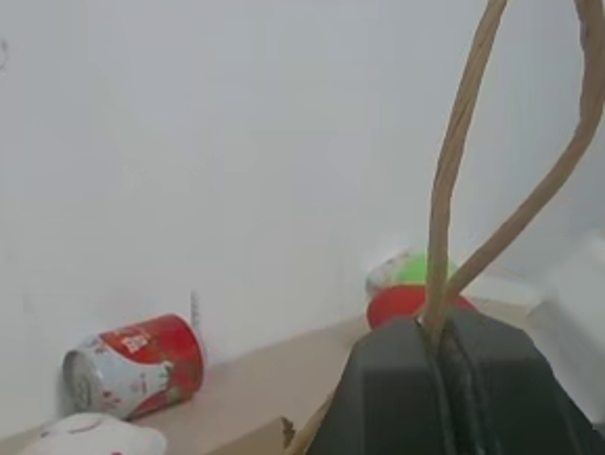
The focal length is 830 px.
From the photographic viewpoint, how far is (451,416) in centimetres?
7.0

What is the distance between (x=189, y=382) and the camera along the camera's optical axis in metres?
0.626

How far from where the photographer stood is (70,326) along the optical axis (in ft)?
2.051

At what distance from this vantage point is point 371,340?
0.283 ft

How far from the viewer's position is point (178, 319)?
65.5 cm

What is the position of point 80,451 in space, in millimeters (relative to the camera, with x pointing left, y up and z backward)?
(123, -125, -460)

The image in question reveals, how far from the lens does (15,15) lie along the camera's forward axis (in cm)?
60.0

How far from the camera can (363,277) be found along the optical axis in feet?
2.694

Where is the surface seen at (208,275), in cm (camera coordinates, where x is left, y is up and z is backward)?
(7.8, -4.2, -70.6)

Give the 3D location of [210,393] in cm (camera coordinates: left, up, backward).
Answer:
(7.2, -13.2, -65.7)

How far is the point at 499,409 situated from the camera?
0.068m

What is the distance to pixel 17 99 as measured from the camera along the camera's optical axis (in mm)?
603
